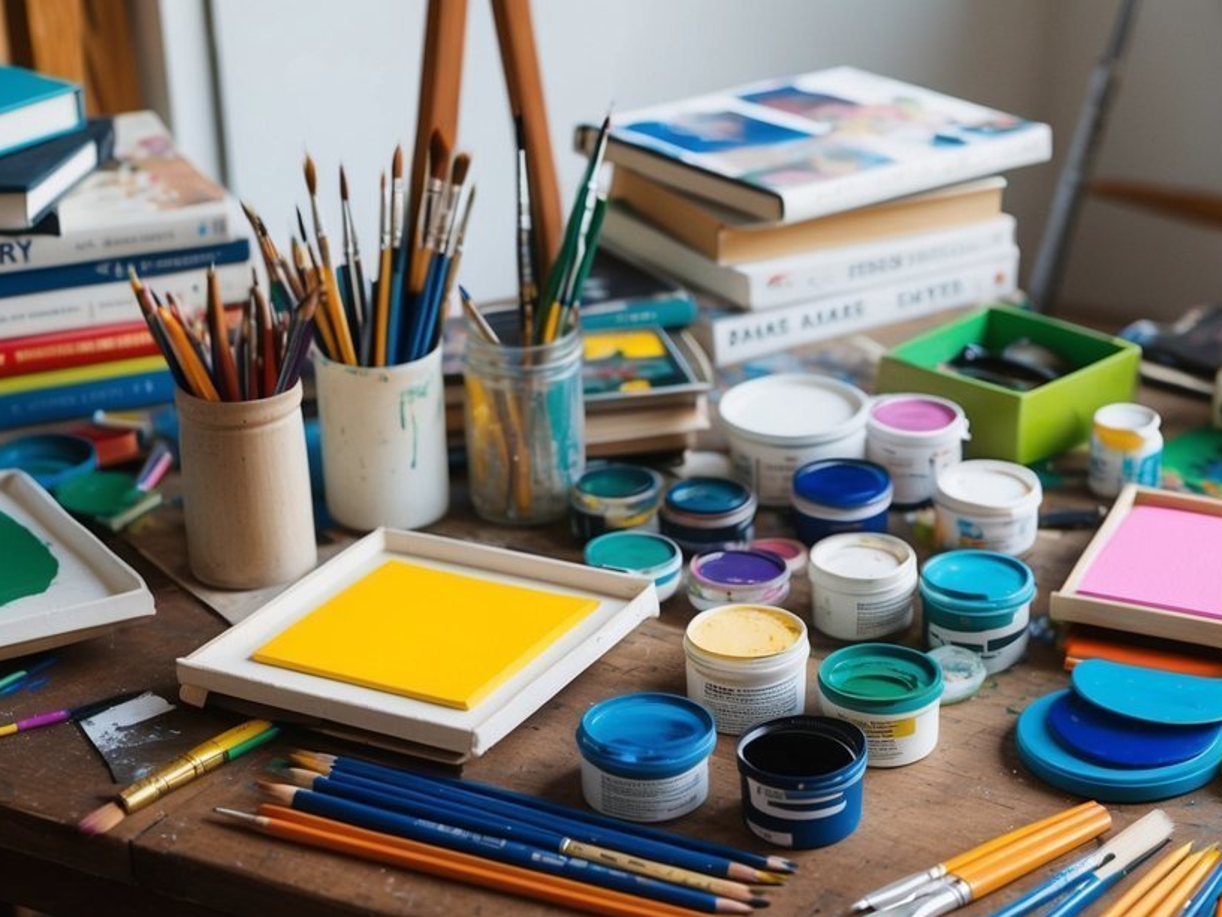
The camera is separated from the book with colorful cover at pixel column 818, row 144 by 137 centimeters.
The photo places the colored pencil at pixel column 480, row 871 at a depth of 98 centimeters.
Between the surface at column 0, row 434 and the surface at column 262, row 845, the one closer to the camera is the surface at column 262, row 845.
